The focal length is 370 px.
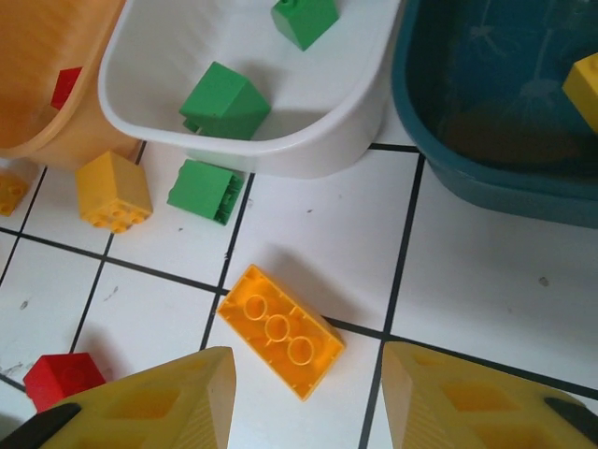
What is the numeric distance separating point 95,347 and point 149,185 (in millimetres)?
114

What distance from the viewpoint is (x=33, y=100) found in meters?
0.322

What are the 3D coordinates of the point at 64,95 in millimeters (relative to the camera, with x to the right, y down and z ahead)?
(-179, -101, 278)

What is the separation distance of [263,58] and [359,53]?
0.068 m

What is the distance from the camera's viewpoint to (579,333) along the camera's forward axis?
154mm

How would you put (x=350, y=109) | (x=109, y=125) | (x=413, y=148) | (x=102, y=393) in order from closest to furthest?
(x=102, y=393)
(x=350, y=109)
(x=413, y=148)
(x=109, y=125)

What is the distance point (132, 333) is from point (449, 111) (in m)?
0.230

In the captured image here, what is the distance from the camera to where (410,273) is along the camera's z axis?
0.605ft

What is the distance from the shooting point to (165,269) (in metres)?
0.238

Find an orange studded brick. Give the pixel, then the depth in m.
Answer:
(280,329), 0.181 m

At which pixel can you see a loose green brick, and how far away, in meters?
[206,190], 0.223 meters

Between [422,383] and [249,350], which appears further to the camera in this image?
[249,350]

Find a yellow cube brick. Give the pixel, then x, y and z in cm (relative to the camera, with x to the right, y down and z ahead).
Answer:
[112, 192], at (-11.6, -2.3, 22.8)

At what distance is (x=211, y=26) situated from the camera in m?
0.266

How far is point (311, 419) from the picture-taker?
0.183 meters

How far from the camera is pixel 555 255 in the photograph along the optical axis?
0.164 metres

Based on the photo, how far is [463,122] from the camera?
0.191 m

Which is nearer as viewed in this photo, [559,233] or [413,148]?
[559,233]

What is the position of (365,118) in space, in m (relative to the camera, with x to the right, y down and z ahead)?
(0.031, -0.050, 0.168)

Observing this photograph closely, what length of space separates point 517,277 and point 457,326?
0.115 feet
